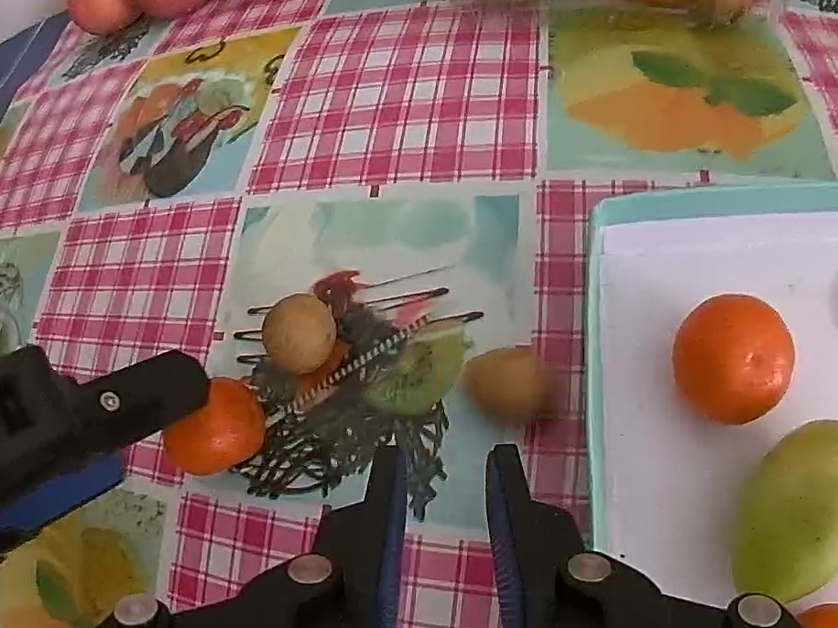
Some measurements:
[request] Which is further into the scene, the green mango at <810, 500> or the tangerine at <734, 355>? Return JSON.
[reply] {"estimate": "tangerine"}
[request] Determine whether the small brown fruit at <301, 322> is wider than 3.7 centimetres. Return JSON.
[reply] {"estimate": false}
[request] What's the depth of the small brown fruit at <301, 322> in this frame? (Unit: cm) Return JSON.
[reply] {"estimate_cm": 18}
